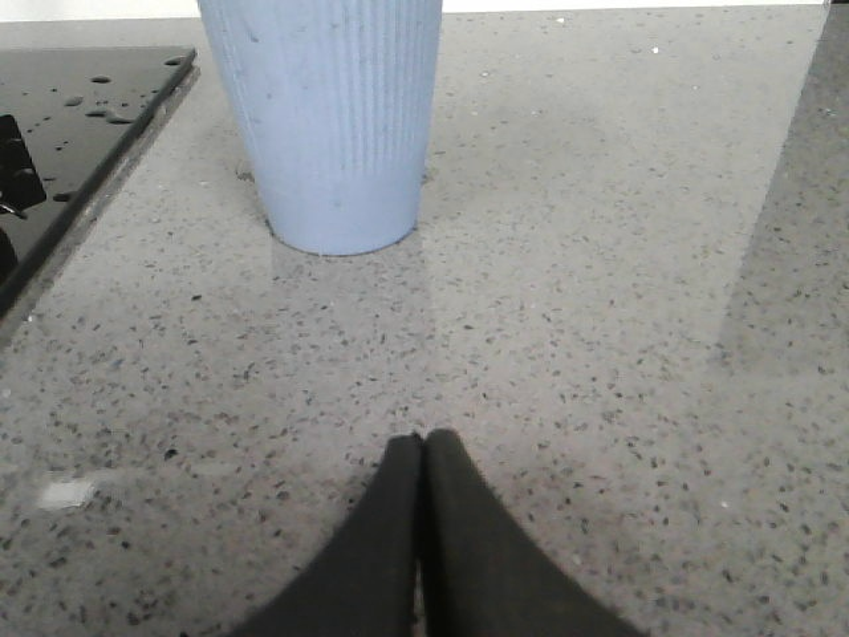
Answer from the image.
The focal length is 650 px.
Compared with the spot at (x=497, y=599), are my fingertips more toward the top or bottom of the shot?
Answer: Top.
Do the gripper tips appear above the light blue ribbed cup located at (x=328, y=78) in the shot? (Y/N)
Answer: N.
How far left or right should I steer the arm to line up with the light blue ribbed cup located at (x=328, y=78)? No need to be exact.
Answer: 0.03 meters to the left.
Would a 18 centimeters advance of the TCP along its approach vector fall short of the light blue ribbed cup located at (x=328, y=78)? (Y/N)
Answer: N.
